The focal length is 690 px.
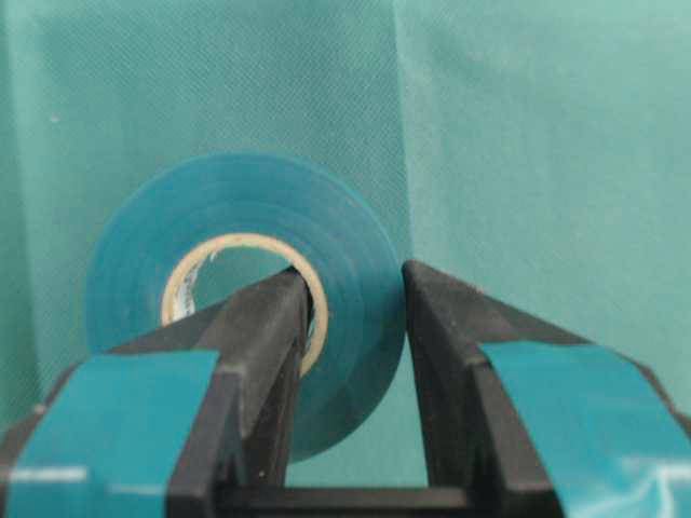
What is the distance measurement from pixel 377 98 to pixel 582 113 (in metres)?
0.065

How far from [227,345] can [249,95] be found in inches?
5.18

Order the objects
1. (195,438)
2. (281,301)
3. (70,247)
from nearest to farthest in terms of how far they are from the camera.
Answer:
(195,438) → (281,301) → (70,247)

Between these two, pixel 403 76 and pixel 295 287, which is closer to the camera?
pixel 295 287

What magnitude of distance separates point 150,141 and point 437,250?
0.314 ft

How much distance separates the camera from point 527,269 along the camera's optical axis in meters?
0.216

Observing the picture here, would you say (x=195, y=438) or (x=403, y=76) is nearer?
(x=195, y=438)

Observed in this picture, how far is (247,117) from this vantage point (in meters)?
0.214

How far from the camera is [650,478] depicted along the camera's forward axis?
68mm

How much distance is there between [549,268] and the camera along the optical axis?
0.710ft

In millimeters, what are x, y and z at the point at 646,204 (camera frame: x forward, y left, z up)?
(218, -99, 16)

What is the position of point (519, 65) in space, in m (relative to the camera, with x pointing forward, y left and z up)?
(0.217, -0.059, 0.060)

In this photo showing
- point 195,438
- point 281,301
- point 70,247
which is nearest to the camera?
point 195,438

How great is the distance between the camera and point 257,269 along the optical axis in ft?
0.678

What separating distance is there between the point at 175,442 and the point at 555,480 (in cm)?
4.0

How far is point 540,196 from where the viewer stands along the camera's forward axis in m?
0.217

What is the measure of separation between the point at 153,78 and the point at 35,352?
92 mm

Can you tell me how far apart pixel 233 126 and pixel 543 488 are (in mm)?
166

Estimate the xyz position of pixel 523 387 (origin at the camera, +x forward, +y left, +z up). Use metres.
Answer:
(0.086, -0.024, -0.017)

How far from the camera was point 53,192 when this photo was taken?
21.1cm

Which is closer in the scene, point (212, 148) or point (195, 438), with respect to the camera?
point (195, 438)

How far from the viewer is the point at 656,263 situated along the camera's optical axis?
0.218m

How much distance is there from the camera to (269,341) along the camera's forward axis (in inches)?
4.08
